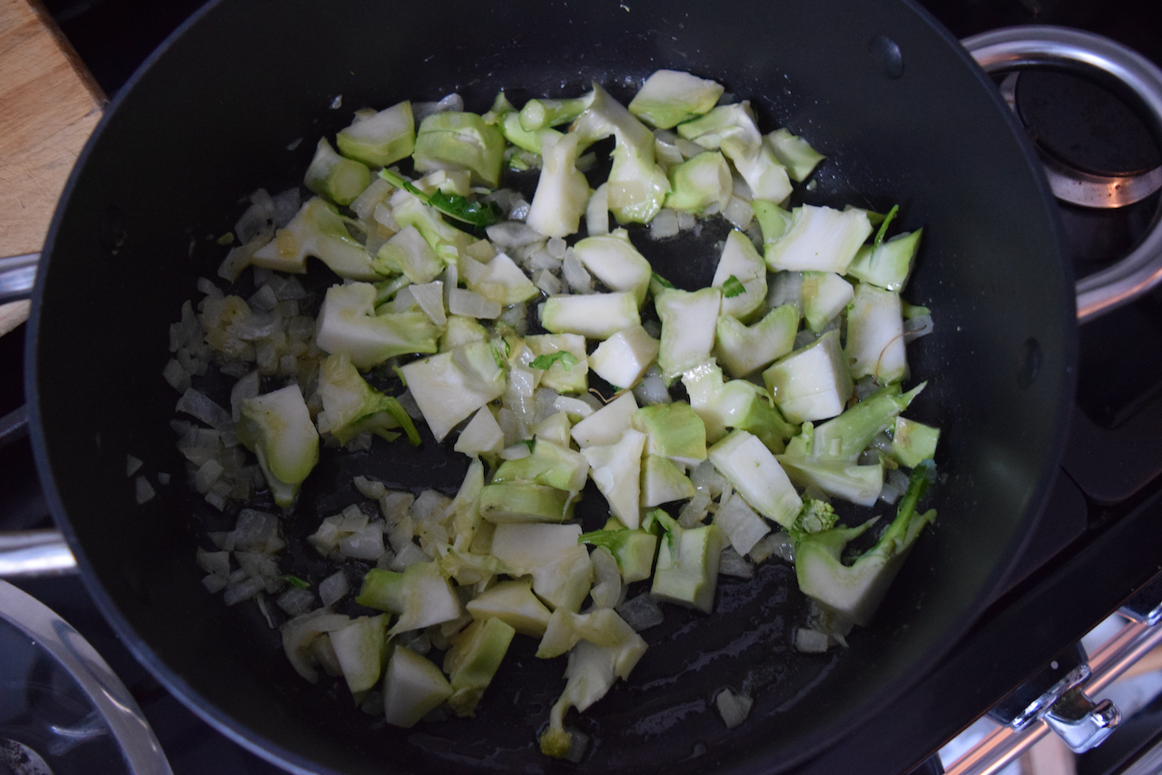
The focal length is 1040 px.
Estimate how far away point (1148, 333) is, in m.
0.348
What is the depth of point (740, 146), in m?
0.380
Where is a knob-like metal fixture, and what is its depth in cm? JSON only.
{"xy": [1082, 721], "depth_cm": 30.2}
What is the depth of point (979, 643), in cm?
30.5
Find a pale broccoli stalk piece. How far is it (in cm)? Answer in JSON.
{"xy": [870, 564], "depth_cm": 32.1}
